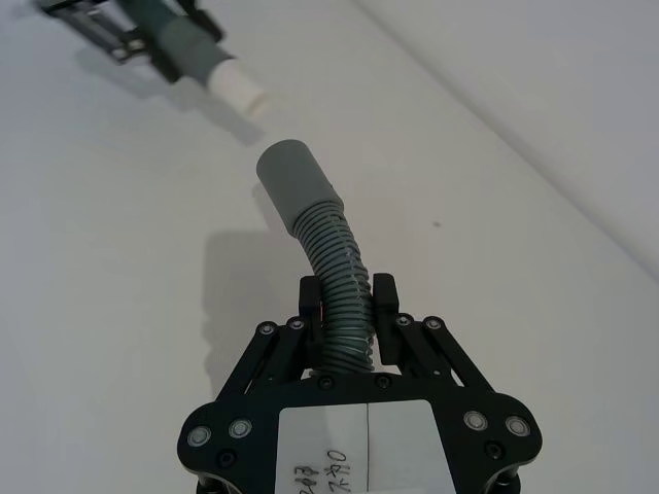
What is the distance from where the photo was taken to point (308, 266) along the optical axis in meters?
0.23

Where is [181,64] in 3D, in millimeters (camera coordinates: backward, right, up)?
(-214, -80, 98)

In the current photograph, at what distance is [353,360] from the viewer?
149 mm

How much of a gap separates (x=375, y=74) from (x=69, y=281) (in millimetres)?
276

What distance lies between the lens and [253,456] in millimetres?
95

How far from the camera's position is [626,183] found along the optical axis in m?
0.33

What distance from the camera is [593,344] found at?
24.6 cm

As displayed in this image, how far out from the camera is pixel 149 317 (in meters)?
0.20

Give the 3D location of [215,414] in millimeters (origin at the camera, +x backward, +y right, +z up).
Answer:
(-106, -30, -44)

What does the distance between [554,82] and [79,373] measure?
1.273ft

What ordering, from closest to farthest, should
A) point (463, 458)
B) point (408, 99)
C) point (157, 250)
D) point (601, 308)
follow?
point (463, 458) → point (157, 250) → point (601, 308) → point (408, 99)

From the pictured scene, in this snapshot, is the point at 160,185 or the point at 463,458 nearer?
the point at 463,458

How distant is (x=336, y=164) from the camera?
277mm

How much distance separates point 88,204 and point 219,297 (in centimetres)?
9.2

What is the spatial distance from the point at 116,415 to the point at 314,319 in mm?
100

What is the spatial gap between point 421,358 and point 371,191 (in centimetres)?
15.7

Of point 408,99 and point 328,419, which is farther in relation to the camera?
point 408,99

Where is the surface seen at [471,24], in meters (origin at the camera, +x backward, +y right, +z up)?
(-0.358, 0.124, 0.199)

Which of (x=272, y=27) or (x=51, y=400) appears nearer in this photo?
(x=51, y=400)

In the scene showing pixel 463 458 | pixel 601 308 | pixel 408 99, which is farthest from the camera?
pixel 408 99

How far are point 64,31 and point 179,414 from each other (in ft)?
0.93

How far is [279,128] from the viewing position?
28.4 centimetres

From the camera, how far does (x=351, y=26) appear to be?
377 mm
